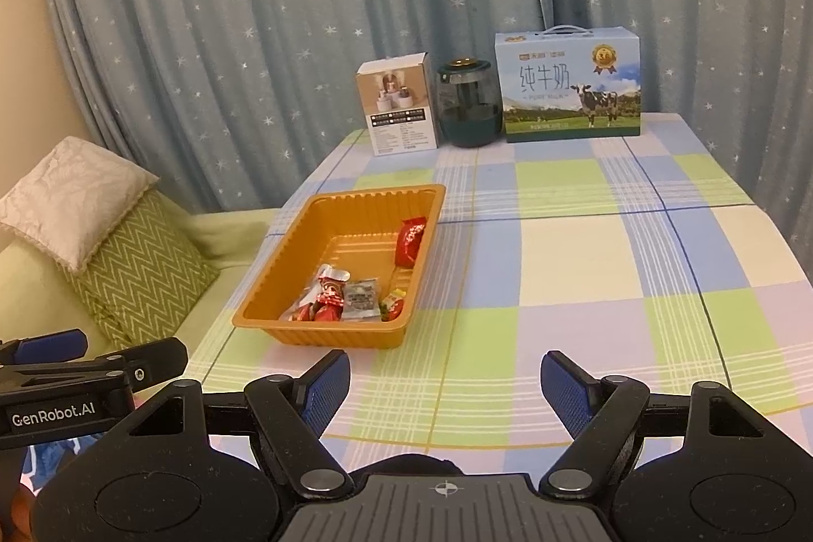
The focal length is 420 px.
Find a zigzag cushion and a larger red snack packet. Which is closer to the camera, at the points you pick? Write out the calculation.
Zigzag cushion: pixel (143, 280), depth ≈ 96.3 cm
Larger red snack packet: pixel (410, 234), depth ≈ 53.8 cm
Compare the depths: 53.8 < 96.3
Closer to the camera: larger red snack packet
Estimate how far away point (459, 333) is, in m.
0.459
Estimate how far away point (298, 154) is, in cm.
114.8
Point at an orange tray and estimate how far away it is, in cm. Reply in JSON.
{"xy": [350, 232], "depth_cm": 63.7}
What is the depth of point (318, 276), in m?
0.529
